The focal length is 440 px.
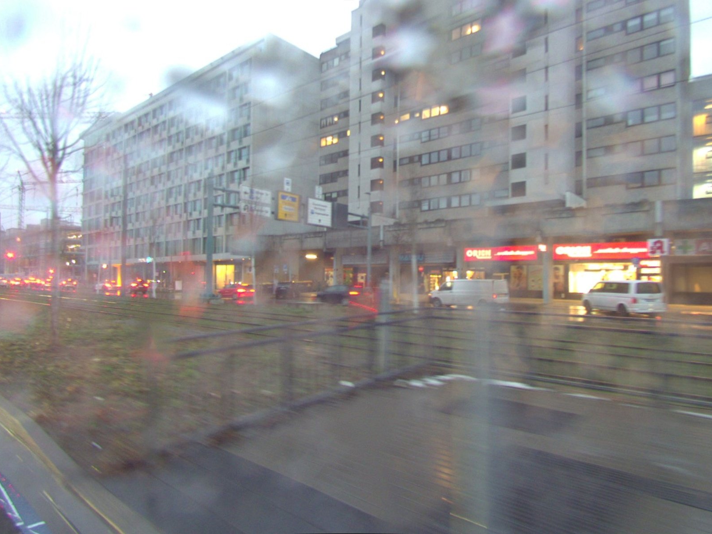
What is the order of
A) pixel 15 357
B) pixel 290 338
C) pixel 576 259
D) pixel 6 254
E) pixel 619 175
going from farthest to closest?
pixel 6 254 → pixel 619 175 → pixel 576 259 → pixel 290 338 → pixel 15 357

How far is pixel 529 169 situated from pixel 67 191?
4216cm

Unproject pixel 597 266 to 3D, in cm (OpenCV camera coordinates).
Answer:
(2248, -5, 4146)

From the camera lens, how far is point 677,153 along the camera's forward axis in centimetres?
3777

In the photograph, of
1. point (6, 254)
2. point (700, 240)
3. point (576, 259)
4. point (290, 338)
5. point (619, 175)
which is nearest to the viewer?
point (290, 338)

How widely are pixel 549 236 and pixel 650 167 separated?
15.3 m

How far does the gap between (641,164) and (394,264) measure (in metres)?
23.4

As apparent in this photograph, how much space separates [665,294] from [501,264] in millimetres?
18263

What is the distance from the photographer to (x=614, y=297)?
24.6 m

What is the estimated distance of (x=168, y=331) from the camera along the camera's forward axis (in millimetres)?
11891

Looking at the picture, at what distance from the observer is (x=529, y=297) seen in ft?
130

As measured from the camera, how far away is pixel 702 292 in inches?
1261

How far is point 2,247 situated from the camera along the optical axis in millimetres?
55682

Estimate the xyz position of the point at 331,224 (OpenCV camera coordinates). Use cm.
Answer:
(-179, -302, 3272)

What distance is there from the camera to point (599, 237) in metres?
34.7

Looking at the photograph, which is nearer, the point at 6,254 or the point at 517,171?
the point at 517,171

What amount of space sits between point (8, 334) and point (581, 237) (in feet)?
118

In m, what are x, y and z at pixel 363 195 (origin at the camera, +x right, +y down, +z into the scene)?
(0.97, -8.92, 57.04)

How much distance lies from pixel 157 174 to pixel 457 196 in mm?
51093

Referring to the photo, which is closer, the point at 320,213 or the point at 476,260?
the point at 320,213

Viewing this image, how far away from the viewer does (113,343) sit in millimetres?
9299

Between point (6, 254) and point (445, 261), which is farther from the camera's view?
point (6, 254)

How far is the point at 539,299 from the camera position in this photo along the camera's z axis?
1537 inches
